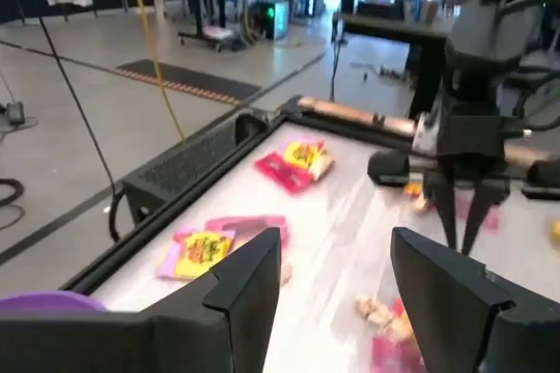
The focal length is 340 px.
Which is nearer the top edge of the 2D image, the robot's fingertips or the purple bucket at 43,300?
the robot's fingertips

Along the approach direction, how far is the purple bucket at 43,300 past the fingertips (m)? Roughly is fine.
0.09 m

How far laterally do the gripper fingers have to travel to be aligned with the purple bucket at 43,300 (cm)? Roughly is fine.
left by 19 cm

